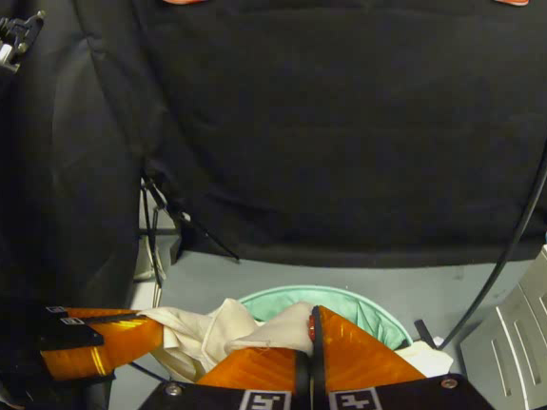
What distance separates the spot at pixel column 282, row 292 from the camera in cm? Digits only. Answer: 60.0
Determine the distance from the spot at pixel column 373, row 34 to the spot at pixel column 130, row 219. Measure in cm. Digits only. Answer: 112.5
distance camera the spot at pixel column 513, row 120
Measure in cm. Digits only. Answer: 70.2
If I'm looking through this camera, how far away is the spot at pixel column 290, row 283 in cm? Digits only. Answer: 115.2
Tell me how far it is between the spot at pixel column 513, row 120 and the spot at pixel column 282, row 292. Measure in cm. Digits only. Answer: 88.5
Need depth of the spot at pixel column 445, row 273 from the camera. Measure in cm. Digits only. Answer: 104.0
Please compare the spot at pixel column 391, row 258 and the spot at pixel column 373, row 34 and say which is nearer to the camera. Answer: spot at pixel column 373, row 34
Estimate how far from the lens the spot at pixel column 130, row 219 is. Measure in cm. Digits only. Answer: 113.4
